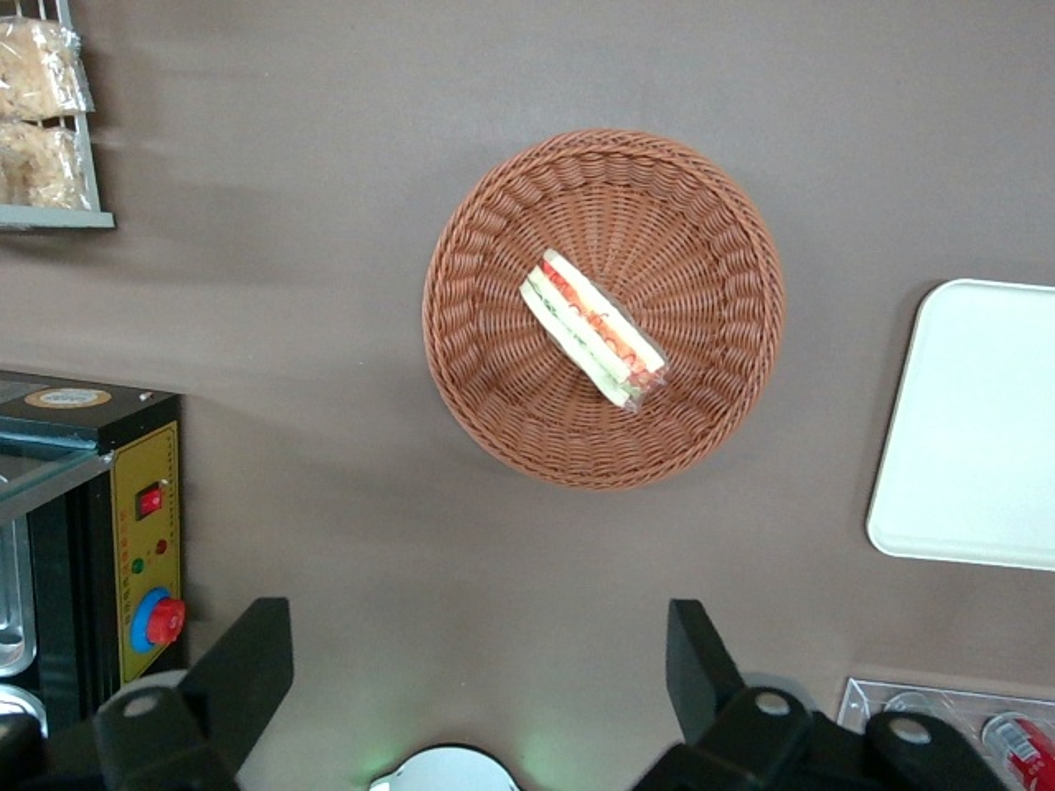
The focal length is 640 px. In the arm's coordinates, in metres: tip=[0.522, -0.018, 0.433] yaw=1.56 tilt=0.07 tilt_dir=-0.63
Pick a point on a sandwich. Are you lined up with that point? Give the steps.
Sandwich: pixel (592, 328)
Spot straight below the gripper: (535, 356)
Offset right in the image ~ 0.047 m
Offset up in the image ~ 0.034 m
Image right, in the arm's axes = (cos(yaw), sin(yaw)) = (cos(1.56), sin(1.56)) = (0.011, 1.000)
Image up, in the arm's axes = (-sin(yaw), cos(yaw)) = (-1.000, 0.011)
Move = offset right * image right + offset up * image up = 0.047 * (0.011, 1.000) + 0.034 * (-1.000, 0.011) = (-0.033, 0.047) m
Target = tip + move = (0.522, -0.018) + (-0.033, 0.047) = (0.489, 0.029) m
Length of the move = sqrt((-0.033)**2 + 0.047**2) = 0.057 m
Lined up (within 0.02 m)? 0.057 >= 0.02, so no
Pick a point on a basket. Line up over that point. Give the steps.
Basket: pixel (495, 388)
Spot straight below the gripper: (535, 356)
Offset right in the image ~ -0.037 m
Offset up in the image ~ -0.028 m
Image right, in the arm's axes = (cos(yaw), sin(yaw)) = (cos(1.56), sin(1.56)) = (0.011, 1.000)
Image up, in the arm's axes = (-sin(yaw), cos(yaw)) = (-1.000, 0.011)
Move = offset right * image right + offset up * image up = -0.037 * (0.011, 1.000) + (-0.028) * (-1.000, 0.011) = (0.028, -0.037) m
Target = tip + move = (0.522, -0.018) + (0.028, -0.037) = (0.550, -0.055) m
Length of the move = sqrt(0.028**2 + (-0.037)**2) = 0.046 m
Lined up to begin with (within 0.02 m)? 0.046 >= 0.02, so no
